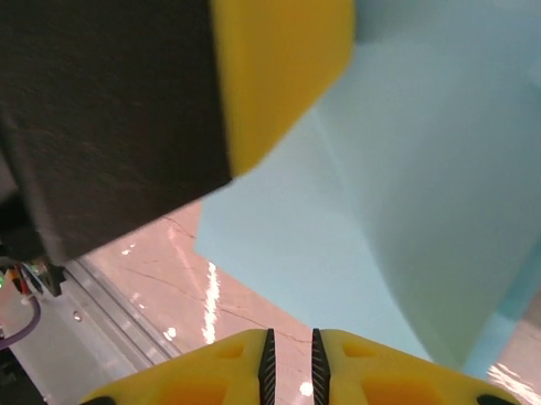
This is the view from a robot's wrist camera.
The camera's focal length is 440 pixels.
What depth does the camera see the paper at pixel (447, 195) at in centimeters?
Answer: about 9.4 centimeters
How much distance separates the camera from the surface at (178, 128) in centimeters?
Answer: about 6.5 centimeters
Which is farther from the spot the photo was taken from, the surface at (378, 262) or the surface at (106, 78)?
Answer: the surface at (378, 262)
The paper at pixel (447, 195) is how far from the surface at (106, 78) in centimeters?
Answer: about 7.2 centimeters
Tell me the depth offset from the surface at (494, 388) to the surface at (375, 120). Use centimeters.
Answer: about 3.5 centimeters
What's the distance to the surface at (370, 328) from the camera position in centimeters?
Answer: about 12.9 centimeters
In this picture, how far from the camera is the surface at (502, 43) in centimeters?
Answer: about 7.4 centimeters
